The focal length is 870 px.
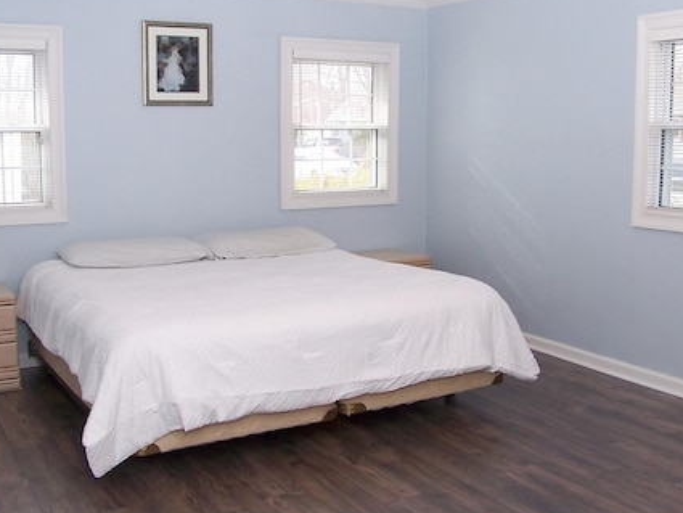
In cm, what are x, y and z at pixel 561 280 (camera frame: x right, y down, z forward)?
(135, 15, 529)

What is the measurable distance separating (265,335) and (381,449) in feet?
2.45

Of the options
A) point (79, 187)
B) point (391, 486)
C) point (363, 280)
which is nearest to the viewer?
point (391, 486)

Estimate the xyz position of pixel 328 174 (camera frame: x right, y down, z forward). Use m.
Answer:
(-0.09, -0.58, 6.20)

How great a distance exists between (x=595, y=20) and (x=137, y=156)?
2.88 metres

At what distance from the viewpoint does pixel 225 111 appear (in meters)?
5.72

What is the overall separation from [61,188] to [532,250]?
114 inches

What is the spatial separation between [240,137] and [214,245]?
2.79 ft

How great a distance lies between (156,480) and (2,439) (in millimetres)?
928

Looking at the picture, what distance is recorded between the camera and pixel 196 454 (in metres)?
3.85

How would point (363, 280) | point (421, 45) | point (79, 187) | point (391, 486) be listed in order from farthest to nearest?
point (421, 45) → point (79, 187) → point (363, 280) → point (391, 486)

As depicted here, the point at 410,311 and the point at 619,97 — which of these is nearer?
the point at 410,311

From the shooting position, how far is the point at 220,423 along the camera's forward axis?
3.64 m

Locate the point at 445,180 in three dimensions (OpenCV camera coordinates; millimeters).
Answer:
(754, -545, 6251)

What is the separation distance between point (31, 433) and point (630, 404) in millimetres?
2931

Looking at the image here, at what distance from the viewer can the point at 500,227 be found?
5.73 meters

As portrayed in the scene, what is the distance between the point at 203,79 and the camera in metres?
5.60

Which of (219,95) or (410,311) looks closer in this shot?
(410,311)

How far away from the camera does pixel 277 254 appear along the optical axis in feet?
17.6

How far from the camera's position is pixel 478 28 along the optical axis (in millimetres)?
5788

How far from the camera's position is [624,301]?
488 centimetres

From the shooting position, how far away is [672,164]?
4632mm

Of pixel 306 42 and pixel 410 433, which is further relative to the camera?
pixel 306 42
